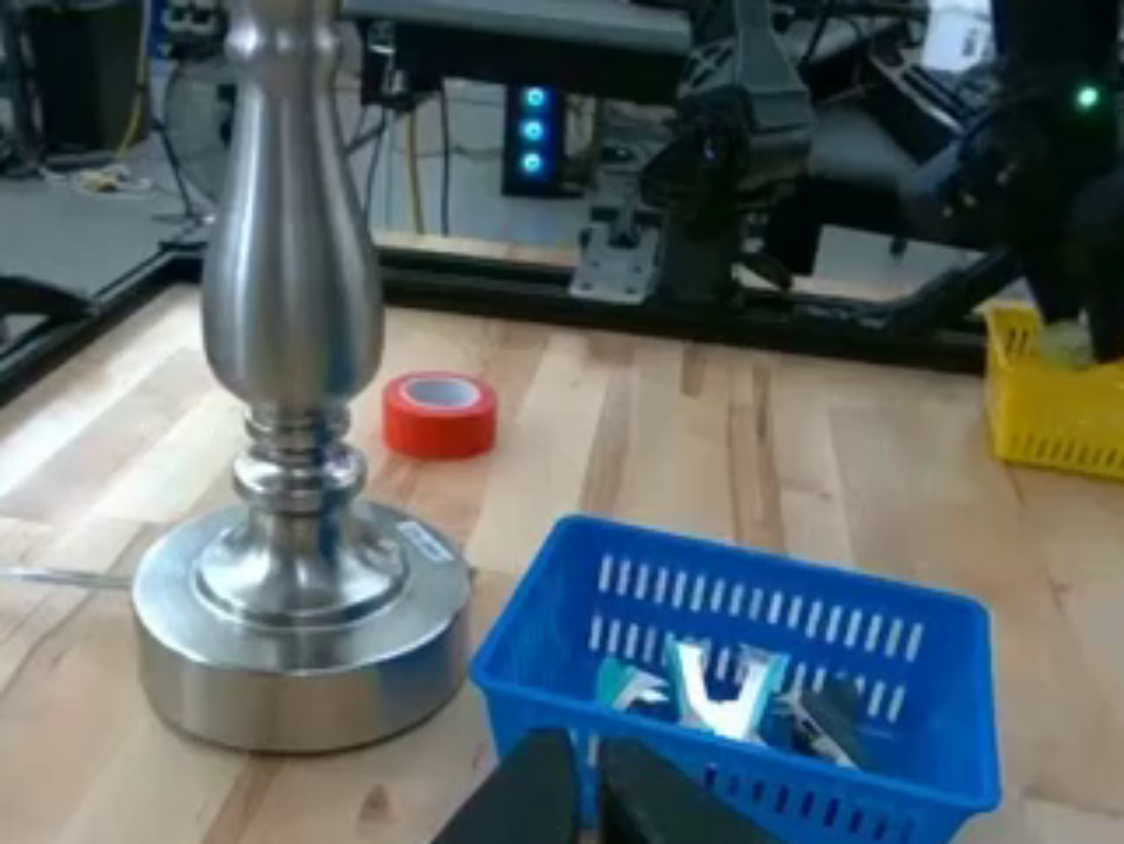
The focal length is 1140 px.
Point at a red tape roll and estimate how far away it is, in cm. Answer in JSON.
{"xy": [439, 404], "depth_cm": 59.8}
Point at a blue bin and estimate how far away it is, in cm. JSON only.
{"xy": [632, 590], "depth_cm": 42.9}
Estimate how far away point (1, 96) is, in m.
3.885
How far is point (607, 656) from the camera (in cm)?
44.1
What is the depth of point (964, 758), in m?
0.339
